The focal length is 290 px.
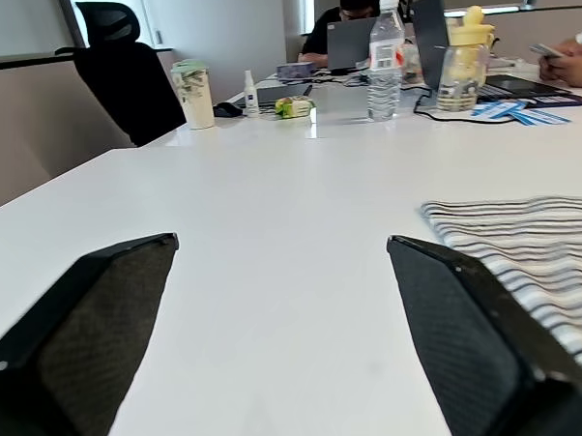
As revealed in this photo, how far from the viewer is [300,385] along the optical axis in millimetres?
178

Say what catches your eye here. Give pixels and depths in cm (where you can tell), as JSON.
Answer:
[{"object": "cup", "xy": [194, 92], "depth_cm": 73.7}, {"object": "table stand water bottles", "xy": [383, 59]}]

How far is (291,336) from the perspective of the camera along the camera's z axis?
0.209 meters

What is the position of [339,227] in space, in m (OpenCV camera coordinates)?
(0.054, 0.011, 0.321)

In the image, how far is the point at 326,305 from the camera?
231 millimetres

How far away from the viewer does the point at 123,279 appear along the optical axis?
0.069m

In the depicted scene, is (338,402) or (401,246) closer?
(401,246)

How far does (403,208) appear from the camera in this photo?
1.115 ft

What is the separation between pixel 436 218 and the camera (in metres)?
0.310

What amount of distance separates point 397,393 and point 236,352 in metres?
0.107

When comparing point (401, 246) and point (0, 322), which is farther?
point (0, 322)

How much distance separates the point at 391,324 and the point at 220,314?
131 mm

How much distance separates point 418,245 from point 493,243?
0.780ft

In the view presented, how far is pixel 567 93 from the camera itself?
0.686 m

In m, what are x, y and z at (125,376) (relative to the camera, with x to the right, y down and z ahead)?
(-0.039, 0.037, 0.067)

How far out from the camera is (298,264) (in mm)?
275

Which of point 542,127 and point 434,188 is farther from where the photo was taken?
point 542,127

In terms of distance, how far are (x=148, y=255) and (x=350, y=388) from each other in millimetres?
151
